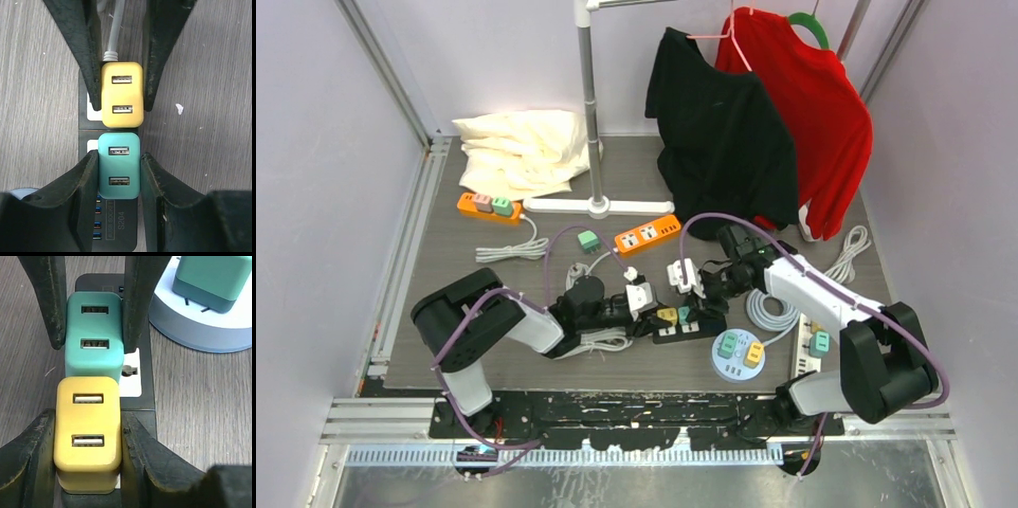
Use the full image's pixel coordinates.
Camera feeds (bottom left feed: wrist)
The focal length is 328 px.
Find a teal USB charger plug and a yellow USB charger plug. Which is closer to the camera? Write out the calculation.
Teal USB charger plug: at (95, 342), depth: about 14.3 cm
Yellow USB charger plug: at (87, 444), depth: about 12.2 cm
Compare the depths: 12.2 < 14.3
Closer: yellow USB charger plug
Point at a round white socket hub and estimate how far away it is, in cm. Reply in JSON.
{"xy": [240, 320], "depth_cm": 20.9}
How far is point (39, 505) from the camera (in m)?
0.092
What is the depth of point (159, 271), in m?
0.113
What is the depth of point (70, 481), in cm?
12.8
